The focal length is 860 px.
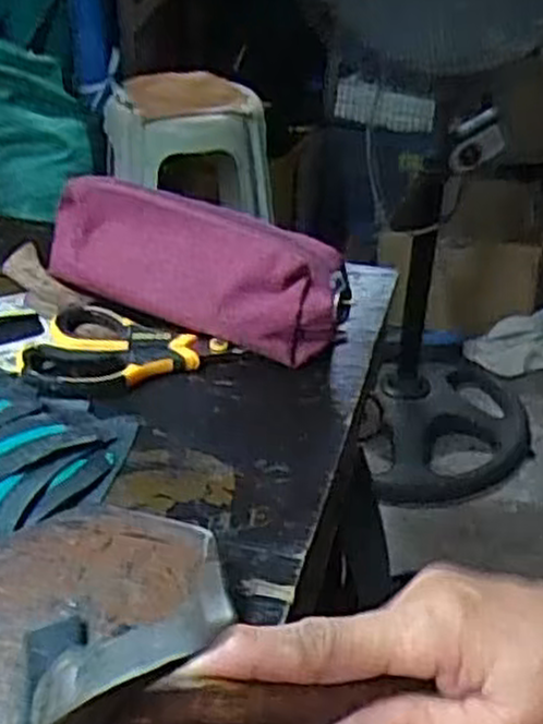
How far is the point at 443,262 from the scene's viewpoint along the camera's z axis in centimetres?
178.9

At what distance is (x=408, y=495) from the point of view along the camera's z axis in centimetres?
150.6

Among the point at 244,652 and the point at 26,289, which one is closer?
the point at 244,652

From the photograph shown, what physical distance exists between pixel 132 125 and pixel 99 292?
40.04 inches

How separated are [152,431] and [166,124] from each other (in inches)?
44.68

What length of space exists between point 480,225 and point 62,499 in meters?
1.48

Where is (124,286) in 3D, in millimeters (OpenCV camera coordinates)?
(-99, -51, 586)

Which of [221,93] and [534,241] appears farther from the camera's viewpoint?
[534,241]

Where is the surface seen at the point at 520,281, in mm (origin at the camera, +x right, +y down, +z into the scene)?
(508, -161, 1791)

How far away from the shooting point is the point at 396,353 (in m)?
1.80

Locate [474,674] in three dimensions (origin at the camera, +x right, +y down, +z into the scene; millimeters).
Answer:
(64, 98, 263)

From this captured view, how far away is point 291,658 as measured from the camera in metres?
0.26

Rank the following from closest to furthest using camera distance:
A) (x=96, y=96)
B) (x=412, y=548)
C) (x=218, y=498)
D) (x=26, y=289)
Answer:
1. (x=218, y=498)
2. (x=26, y=289)
3. (x=412, y=548)
4. (x=96, y=96)

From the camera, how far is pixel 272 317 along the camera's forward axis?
1.732ft

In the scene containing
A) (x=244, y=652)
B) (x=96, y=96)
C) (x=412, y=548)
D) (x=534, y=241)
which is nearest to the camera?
(x=244, y=652)

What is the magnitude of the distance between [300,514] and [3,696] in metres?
0.17

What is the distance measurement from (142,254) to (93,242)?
49 mm

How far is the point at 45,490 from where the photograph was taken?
0.43m

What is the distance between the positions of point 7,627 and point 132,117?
1.31 metres

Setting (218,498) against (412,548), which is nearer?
(218,498)

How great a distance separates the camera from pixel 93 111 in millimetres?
2029

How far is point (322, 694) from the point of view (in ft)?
0.89

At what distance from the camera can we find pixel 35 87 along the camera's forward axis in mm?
1865
